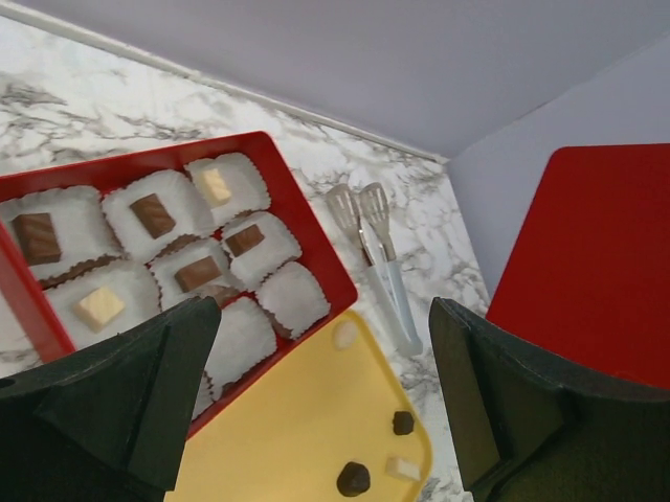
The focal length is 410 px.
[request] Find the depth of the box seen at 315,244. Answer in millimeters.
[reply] Roughly 430 millimeters from the viewpoint.
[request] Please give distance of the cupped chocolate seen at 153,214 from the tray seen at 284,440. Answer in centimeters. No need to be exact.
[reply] Looks like 23 centimeters.
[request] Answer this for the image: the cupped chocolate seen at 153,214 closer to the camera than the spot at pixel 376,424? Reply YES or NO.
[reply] YES
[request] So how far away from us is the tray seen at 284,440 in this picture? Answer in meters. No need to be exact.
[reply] Looks like 0.37 meters.
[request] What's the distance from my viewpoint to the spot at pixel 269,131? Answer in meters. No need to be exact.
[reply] Depth: 0.51 meters.
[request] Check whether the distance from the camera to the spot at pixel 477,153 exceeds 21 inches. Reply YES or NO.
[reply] YES
